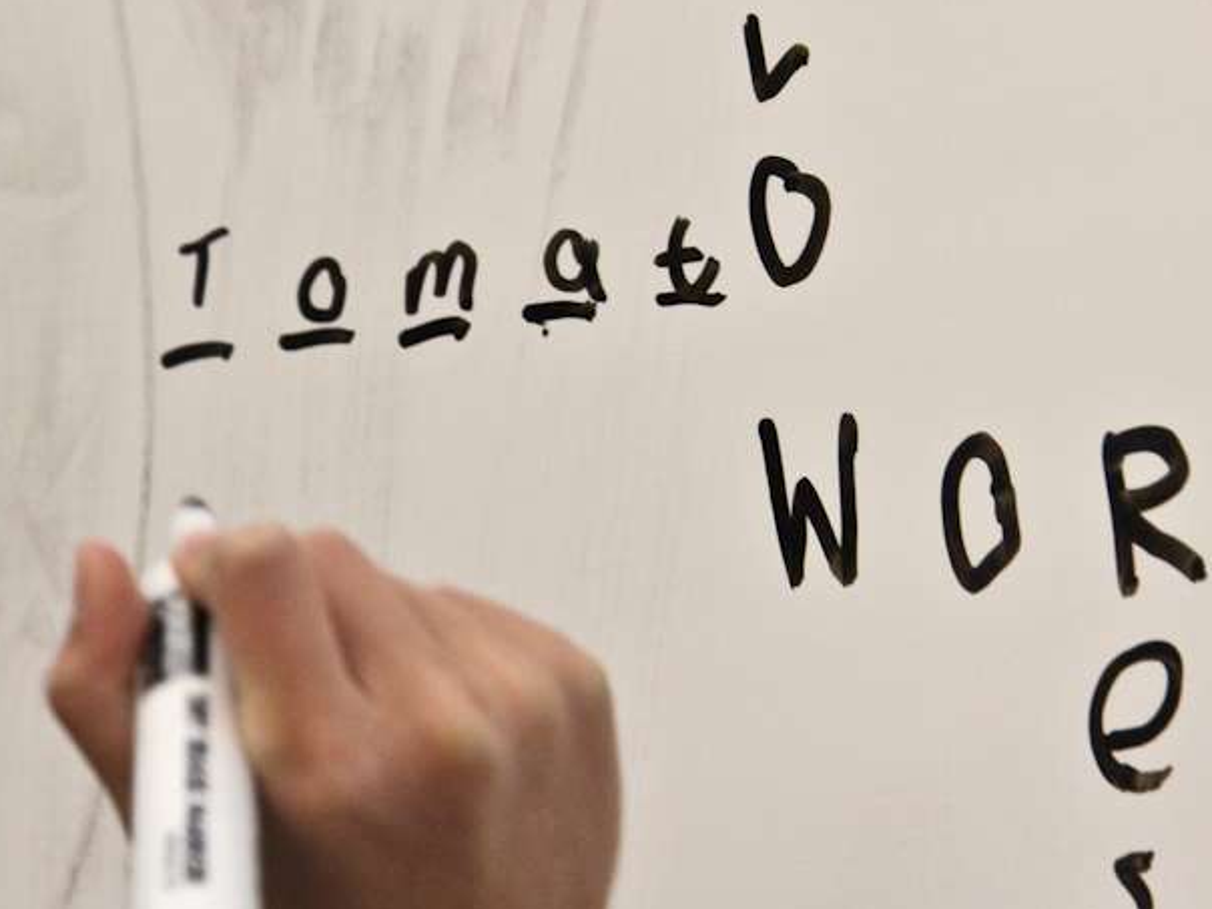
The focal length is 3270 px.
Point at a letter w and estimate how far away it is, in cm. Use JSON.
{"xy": [815, 508], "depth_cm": 78.1}
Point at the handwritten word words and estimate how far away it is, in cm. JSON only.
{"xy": [1178, 554], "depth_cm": 73.4}
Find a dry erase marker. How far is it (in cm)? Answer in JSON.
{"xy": [189, 823], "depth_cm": 58.5}
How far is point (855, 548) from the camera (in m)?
0.774
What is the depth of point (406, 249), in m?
0.848
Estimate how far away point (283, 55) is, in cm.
87.5
